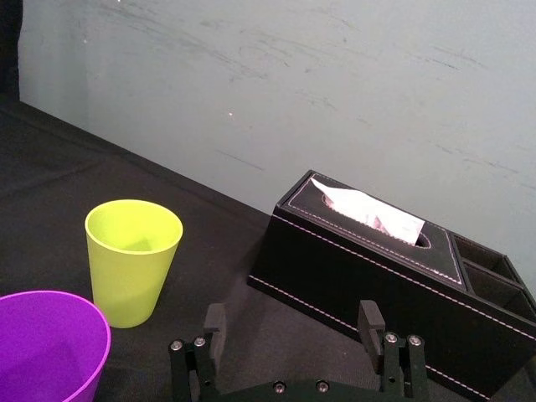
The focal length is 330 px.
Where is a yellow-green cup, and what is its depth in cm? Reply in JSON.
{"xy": [133, 260], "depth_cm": 20.6}
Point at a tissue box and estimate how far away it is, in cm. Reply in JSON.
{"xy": [393, 286], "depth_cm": 27.8}
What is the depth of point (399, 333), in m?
0.293
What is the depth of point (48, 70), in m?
0.836
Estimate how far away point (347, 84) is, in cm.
61.0
